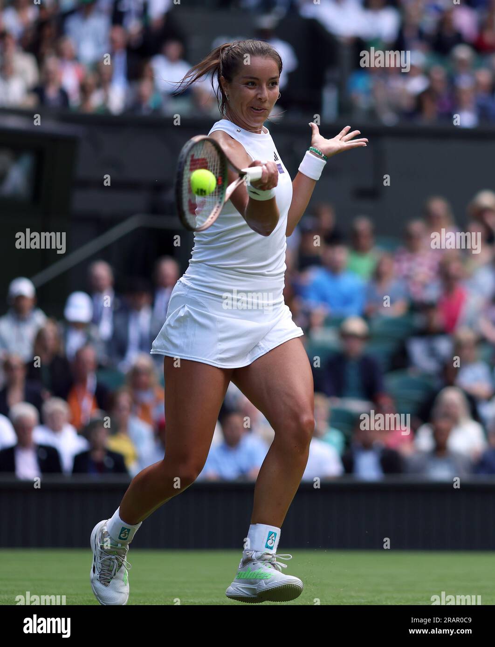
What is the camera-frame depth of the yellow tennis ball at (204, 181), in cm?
418.0
